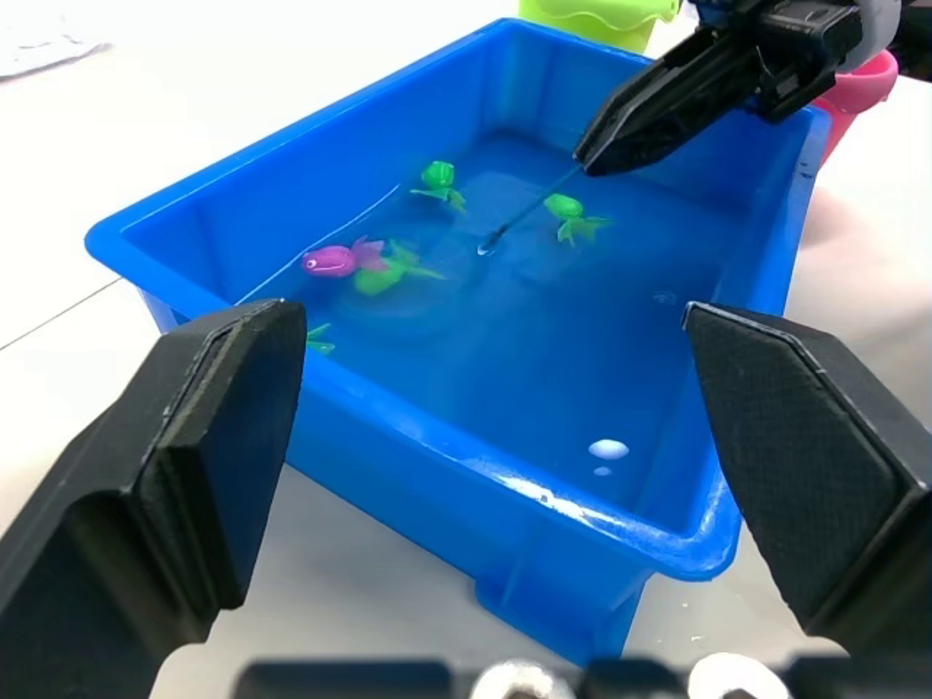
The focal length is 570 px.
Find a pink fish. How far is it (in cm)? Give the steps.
Pixel: (335, 261)
Opposite edges: (301, 264), (380, 252)
Apparent size = √((380 − 301)² + (264 − 252)²) = 80 px
Real size ≈ 3.8 cm
Depth = focal length × real size ÷ apparent size = 570 × 3.8 ÷ 80 = 27.1 cm
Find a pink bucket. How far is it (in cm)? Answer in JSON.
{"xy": [862, 88], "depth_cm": 30.3}
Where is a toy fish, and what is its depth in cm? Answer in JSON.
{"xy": [370, 283], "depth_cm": 25.6}
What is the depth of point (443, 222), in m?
0.29
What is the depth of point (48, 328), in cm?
23.8
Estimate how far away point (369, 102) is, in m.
0.25
